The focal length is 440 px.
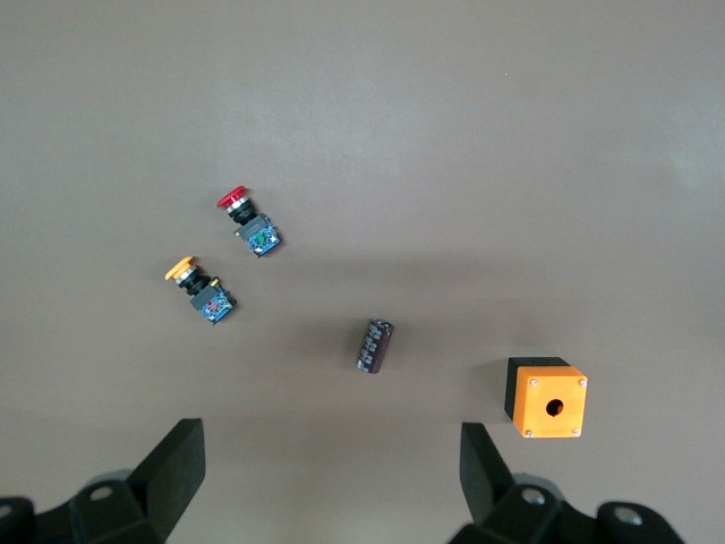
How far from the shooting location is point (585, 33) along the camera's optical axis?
495 mm

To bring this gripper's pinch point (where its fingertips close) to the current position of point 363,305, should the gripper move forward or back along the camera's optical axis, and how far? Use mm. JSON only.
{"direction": "forward", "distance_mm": 379}

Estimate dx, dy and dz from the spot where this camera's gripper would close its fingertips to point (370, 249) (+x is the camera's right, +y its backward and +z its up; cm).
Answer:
(1.8, -36.7, 8.9)

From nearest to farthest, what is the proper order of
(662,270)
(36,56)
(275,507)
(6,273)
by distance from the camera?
1. (36,56)
2. (6,273)
3. (662,270)
4. (275,507)

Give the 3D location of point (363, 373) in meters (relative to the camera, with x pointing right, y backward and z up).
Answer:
(-0.003, -0.561, -0.127)

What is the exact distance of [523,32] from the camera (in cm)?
49.2

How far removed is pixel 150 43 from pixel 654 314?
0.689m

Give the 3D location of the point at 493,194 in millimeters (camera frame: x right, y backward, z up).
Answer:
(154, -525, 95)

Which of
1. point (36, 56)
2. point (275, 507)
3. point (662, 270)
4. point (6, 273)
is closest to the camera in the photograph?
point (36, 56)

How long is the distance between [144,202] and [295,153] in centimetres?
18.5

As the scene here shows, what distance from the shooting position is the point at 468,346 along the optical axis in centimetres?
56.0

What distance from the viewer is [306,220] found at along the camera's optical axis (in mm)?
520

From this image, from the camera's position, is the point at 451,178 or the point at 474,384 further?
the point at 474,384

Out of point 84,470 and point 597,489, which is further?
point 597,489

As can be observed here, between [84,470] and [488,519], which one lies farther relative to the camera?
[84,470]

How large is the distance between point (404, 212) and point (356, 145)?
0.316ft

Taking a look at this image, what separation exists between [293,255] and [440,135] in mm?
222

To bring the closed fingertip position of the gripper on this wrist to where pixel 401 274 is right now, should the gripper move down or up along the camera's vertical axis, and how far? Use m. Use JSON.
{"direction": "up", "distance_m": 0.058}

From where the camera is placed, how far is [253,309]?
1.765ft

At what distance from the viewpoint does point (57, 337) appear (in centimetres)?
53.3

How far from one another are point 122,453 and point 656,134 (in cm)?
77.8

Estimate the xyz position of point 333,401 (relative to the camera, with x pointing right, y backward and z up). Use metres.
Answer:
(-0.041, -0.566, -0.165)

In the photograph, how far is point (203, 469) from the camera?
162mm

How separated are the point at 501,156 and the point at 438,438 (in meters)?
0.369

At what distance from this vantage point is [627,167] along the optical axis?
52.6cm

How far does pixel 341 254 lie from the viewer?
0.530m

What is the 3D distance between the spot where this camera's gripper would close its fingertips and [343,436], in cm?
44.1
